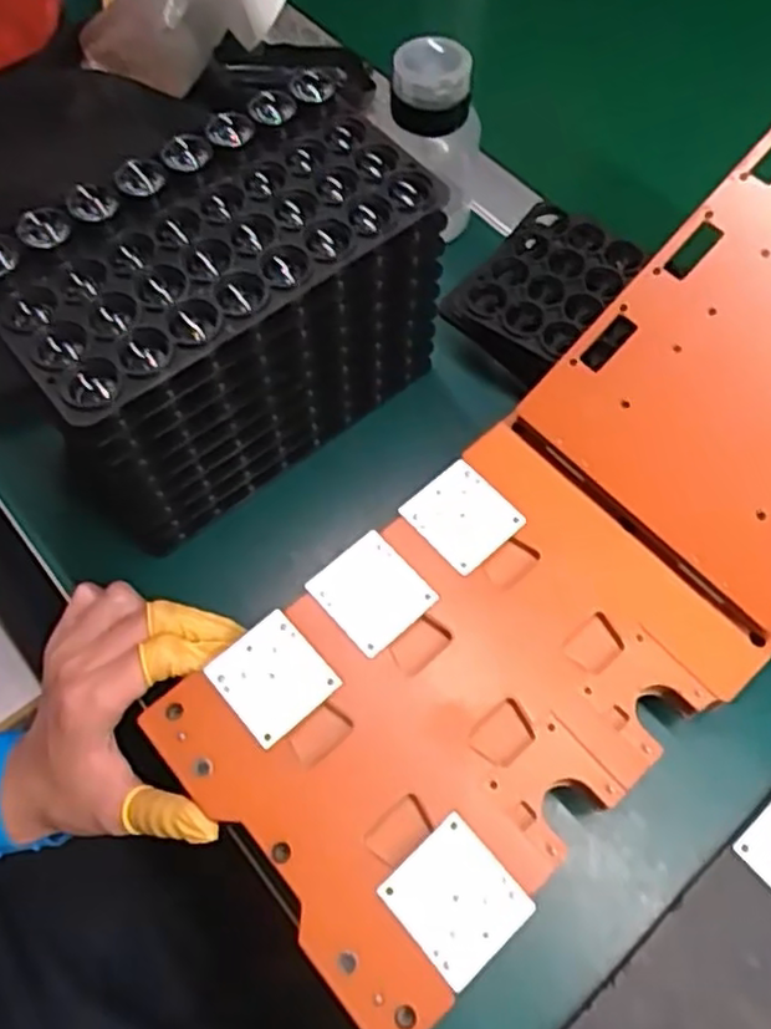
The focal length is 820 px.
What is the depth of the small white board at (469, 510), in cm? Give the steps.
Opposite edges: (428, 484), (497, 552)
Physical size ≈ 4.8 cm
Apparent size = sqrt((497 - 428)^2 + (552 - 484)^2) = 97 px
Depth = focal length * physical size / apparent size = 820 * 4.8 / 97 = 40.6 cm
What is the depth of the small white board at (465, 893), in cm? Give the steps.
Opposite edges: (412, 852), (499, 951)
Physical size ≈ 5.3 cm
Apparent size = sqrt((499 - 412)^2 + (951 - 852)^2) = 132 px
Depth = focal length * physical size / apparent size = 820 * 5.3 / 132 = 32.9 cm
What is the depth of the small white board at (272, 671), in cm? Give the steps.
Opposite edges: (238, 639), (306, 719)
Physical size ≈ 4.7 cm
Apparent size = sqrt((306 - 238)^2 + (719 - 639)^2) = 105 px
Depth = focal length * physical size / apparent size = 820 * 4.7 / 105 = 36.7 cm
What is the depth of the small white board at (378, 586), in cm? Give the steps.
Opposite edges: (338, 557), (405, 632)
Physical size ≈ 4.8 cm
Apparent size = sqrt((405 - 338)^2 + (632 - 557)^2) = 101 px
Depth = focal length * physical size / apparent size = 820 * 4.8 / 101 = 39.0 cm
